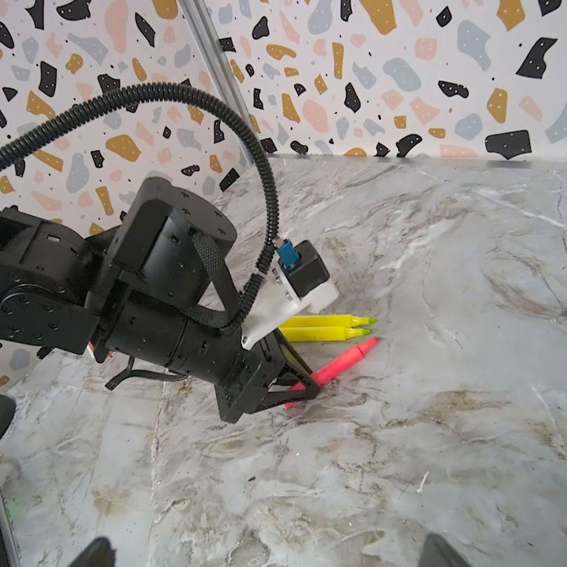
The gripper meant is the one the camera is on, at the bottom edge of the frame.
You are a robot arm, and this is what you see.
how much left or right till im lined up with the yellow pen at column 323, row 333
A rough figure will do. Answer: Right 3 in
how much left or right till im lined up with the pink pen at column 354, row 353
A rough figure will do. Answer: Right 4 in
Compute the distance along the gripper's forward axis from the finger tips to the yellow pen at column 323, row 333. A rough figure will do. Answer: ~13 in
I need the approach-axis distance from the fingertips to the pink pen at column 354, row 353. A rough figure will do. Answer: ~11 in
